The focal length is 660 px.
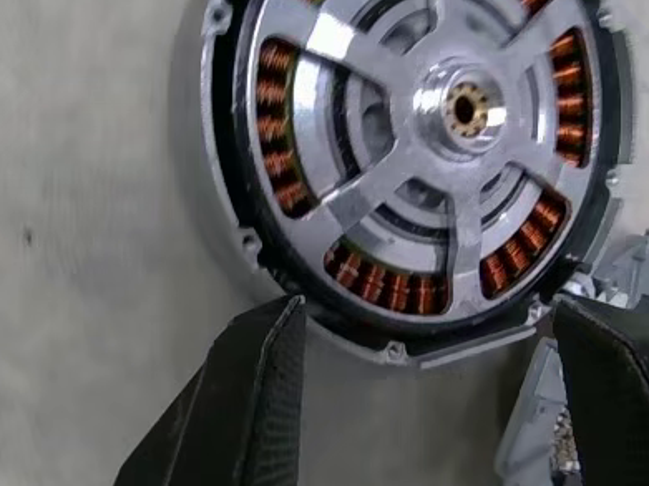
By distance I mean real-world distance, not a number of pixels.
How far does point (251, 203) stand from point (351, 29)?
34mm

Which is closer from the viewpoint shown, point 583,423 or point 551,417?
point 583,423

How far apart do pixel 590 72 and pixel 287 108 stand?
65 millimetres

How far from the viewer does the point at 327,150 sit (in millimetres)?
113

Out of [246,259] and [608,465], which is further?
[246,259]

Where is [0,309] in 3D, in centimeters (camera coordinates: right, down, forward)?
(-4.9, 1.0, 10.1)

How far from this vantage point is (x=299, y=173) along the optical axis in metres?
0.111

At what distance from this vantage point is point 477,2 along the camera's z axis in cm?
12.1

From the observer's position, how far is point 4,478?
10.3cm

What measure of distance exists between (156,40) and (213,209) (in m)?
0.030

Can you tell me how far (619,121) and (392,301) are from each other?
6.3 cm

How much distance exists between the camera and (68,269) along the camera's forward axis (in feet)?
0.345

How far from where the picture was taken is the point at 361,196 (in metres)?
0.113

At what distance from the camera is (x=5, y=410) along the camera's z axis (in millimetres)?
102

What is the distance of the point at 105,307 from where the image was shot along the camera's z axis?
0.108m

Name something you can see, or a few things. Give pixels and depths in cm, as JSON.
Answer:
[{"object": "flat silver spoked rotor", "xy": [452, 113], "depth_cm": 11.5}, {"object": "dull-grey notched lid", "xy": [533, 466], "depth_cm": 13.4}]

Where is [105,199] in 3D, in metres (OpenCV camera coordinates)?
(-0.035, -0.007, 0.107)
